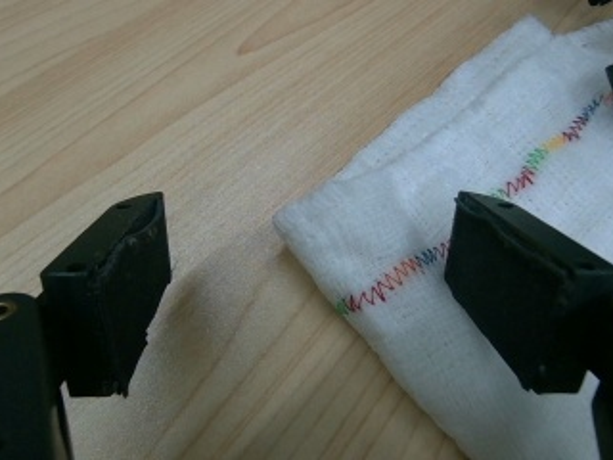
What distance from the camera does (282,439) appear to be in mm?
96

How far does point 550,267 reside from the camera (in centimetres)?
6.9

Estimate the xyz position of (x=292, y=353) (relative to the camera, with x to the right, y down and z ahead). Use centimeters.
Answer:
(-0.4, 3.1, 10.4)

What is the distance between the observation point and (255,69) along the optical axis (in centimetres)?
14.4

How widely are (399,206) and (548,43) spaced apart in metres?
0.091

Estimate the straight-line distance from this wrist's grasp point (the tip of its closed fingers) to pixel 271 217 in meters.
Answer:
0.015

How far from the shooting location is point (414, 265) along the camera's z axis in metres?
0.095

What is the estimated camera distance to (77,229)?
11.4 centimetres

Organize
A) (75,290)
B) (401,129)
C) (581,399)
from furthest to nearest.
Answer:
(401,129), (581,399), (75,290)

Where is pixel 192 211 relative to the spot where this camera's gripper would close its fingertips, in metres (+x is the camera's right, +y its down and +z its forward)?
(-0.031, -0.001, 0.011)

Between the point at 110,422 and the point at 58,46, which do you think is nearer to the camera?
the point at 110,422

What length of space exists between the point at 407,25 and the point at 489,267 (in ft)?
0.373

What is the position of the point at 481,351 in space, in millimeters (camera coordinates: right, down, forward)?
(37, 26, 89)

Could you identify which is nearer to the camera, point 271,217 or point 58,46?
point 271,217

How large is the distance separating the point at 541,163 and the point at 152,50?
0.130 metres

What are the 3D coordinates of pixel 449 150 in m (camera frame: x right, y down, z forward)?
(0.038, -0.021, 0.112)

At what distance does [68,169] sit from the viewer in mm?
122

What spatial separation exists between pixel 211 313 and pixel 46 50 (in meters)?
0.114

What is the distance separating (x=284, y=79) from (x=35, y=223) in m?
0.091

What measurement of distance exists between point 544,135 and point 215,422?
11.5cm

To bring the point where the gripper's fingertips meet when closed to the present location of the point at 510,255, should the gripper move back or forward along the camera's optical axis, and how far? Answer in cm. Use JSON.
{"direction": "back", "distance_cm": 3.0}

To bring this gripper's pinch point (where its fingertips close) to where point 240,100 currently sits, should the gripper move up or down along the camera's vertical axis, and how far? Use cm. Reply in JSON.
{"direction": "up", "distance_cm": 3.9}

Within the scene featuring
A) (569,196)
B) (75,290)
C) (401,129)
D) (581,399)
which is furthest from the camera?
(401,129)

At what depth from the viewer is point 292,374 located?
0.102 m

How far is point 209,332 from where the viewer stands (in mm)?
105

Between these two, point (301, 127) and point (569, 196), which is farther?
point (301, 127)

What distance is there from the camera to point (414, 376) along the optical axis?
9.3cm
